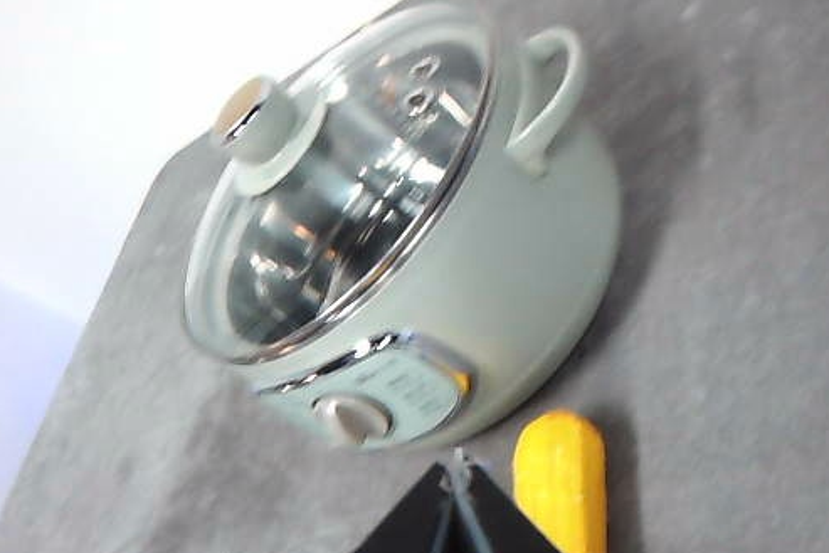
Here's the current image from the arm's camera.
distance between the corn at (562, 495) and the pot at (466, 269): 11 cm
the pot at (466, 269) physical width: 25 cm
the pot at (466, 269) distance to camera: 35 cm
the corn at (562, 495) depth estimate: 34 cm
